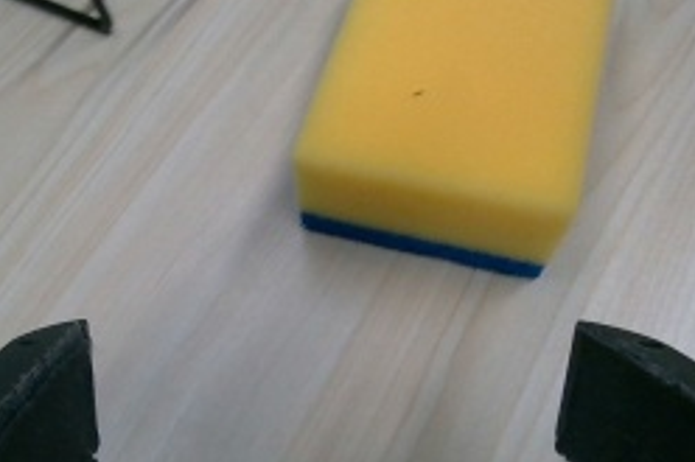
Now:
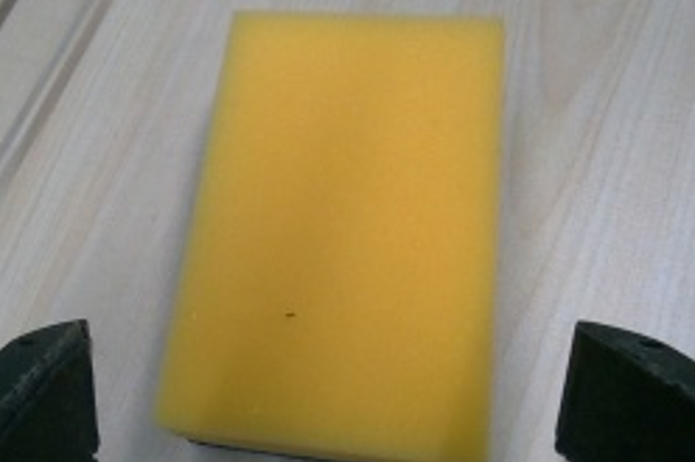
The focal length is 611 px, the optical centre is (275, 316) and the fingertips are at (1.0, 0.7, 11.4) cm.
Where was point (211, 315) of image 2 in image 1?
[350, 88]
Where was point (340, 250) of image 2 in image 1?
[465, 55]
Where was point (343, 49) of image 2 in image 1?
out of view
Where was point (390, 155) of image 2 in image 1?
out of view
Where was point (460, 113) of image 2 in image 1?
out of view
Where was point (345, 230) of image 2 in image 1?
[471, 42]
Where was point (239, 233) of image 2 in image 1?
[381, 35]
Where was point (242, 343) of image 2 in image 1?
[374, 110]
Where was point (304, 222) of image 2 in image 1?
[436, 33]
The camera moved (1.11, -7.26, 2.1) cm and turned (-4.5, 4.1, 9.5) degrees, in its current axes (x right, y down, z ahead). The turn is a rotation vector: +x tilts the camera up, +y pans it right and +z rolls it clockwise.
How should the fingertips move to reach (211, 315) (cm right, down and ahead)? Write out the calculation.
Same point in image 1: (350, 88)
Lens distortion: small
Without the rotation = (350, 88) rotated by (4.5, -4.1, -9.5) degrees = (264, 27)
Parallax in y = 27 - 315 = -288 px
Pixels from centre = 27 - 316 = -289 px
Depth = (focal length * move down - pixels from centre * move ahead) / parallax = (611 * (-7.26) - (-289) * 2.1) / (-288) = (-4435.86 - (-606.9)) / (-288) = -3828.96 / (-288) = 13.3 cm
Right of the camera = (x - centre x) * depth / focal length = (211 - 275) * 13.3 / 611 = -1.4 cm
Down from the camera = (y - centre y) * depth / focal length = (315 - 316) * 13.3 / 611 = 0.0 cm
Offset = (right, down, depth) - fingertips = (-1.4, 0.0, 13.3) - (1.0, 0.7, 11.4) = (-2.4, -0.7, 1.9) cm
Between the fingers? no
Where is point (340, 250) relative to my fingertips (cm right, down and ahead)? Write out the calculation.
Same point in image 1: (465, 55)
Lens distortion: small
Without the rotation = (465, 55) rotated by (4.5, -4.1, -9.5) degrees = (374, -24)
Parallax in y = -24 - 250 = -274 px
Pixels from centre = -24 - 316 = -340 px
Depth = (focal length * move down - pixels from centre * move ahead) / parallax = (611 * (-7.26) - (-340) * 2.1) / (-274) = (-4435.86 - (-714)) / (-274) = -3721.86 / (-274) = 13.6 cm
Right of the camera = (x - centre x) * depth / focal length = (340 - 275) * 13.6 / 611 = 1.4 cm
Down from the camera = (y - centre y) * depth / focal length = (250 - 316) * 13.6 / 611 = -1.5 cm
Offset = (right, down, depth) - fingertips = (1.4, -1.5, 13.6) - (1.0, 0.7, 11.4) = (0.4, -2.2, 2.2) cm
Between the fingers? no
